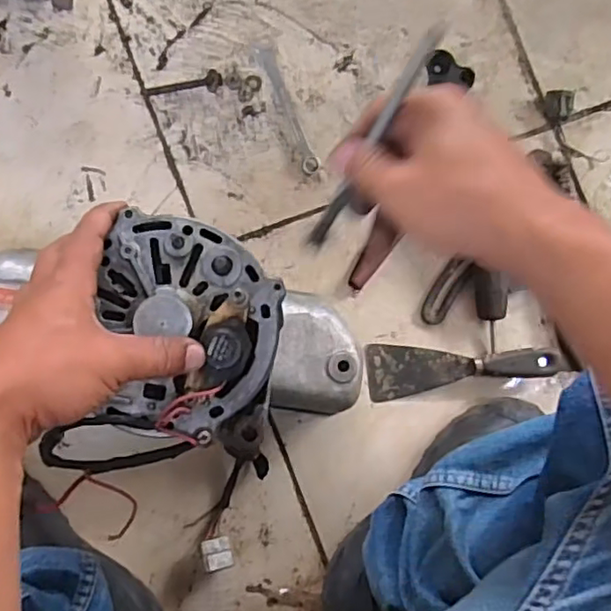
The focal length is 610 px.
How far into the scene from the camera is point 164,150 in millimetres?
621

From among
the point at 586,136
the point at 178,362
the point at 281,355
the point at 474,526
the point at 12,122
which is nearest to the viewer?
the point at 178,362

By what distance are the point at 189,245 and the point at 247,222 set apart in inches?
10.03

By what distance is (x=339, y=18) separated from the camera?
0.647 meters

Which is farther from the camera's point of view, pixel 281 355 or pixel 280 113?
pixel 280 113

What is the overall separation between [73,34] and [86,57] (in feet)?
0.085

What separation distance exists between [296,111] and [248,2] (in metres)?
0.123

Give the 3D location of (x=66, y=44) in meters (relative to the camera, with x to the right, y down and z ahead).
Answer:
(-0.239, -0.261, 0.615)

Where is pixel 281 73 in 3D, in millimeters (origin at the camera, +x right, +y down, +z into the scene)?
(-25, -241, 639)

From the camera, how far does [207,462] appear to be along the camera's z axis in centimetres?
59.8

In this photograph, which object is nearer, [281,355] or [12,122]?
[281,355]

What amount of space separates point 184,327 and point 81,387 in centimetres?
7.7

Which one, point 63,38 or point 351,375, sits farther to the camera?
point 63,38

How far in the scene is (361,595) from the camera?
21.19 inches

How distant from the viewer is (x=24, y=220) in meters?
0.601

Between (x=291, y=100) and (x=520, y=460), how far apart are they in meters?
0.419

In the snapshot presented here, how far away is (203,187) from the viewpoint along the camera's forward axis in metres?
0.627

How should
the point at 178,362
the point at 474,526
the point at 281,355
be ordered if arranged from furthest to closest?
the point at 281,355, the point at 474,526, the point at 178,362

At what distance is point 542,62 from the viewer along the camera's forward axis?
0.675m

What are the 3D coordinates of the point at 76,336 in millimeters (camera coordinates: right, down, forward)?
(-118, 16, 314)

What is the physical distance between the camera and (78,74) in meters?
0.616

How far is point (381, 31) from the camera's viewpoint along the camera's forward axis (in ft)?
2.143

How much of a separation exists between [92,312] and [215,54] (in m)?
0.398
